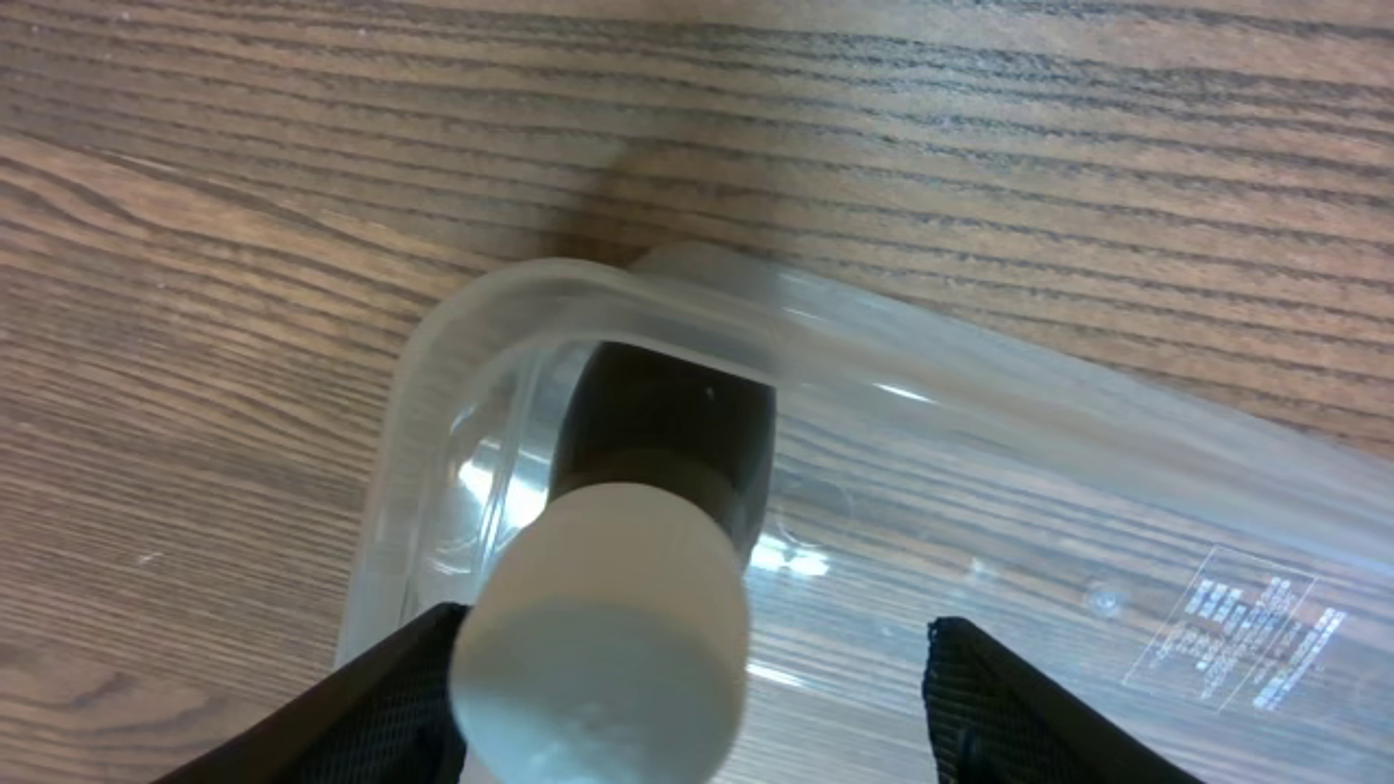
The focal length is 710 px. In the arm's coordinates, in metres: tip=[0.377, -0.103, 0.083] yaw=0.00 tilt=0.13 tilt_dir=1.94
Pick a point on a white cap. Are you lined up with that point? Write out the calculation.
White cap: pixel (597, 671)
Where the gripper would land: (714, 411)
Error right in the picture ≈ -0.007 m
Error up in the picture ≈ 0.016 m (measured parallel to the ground, though from here the point appears below the landing spot)
Picture right, in the arm's axes = (cos(yaw), sin(yaw)) = (cos(0.00), sin(0.00)) = (1.000, 0.000)
Picture up, in the arm's axes = (-sin(yaw), cos(yaw)) = (0.000, 1.000)
Move = error right * picture right + error up * picture up = -0.007 * (1.000, 0.000) + 0.016 * (0.000, 1.000) = (-0.007, 0.016) m
Target = tip + move = (0.377, -0.103) + (-0.007, 0.016) = (0.370, -0.087) m
Distance to move = sqrt((-0.007)^2 + 0.016^2) = 0.017 m
Lined up (within 0.02 m)? 0.017 < 0.02, so yes
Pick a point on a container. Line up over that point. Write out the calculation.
Container: pixel (1013, 491)
Where the gripper would land: (714, 411)
Error right in the picture ≈ 0.078 m
Error up in the picture ≈ -0.020 m
Picture right, in the arm's axes = (cos(yaw), sin(yaw)) = (cos(0.00), sin(0.00)) = (1.000, 0.000)
Picture up, in the arm's axes = (-sin(yaw), cos(yaw)) = (0.000, 1.000)
Move = error right * picture right + error up * picture up = 0.078 * (1.000, 0.000) + (-0.020) * (0.000, 1.000) = (0.078, -0.020) m
Target = tip + move = (0.377, -0.103) + (0.078, -0.020) = (0.455, -0.123) m
Distance to move = sqrt(0.078^2 + (-0.020)^2) = 0.081 m
Already lined up (within 0.02 m)? 0.081 >= 0.02, so no
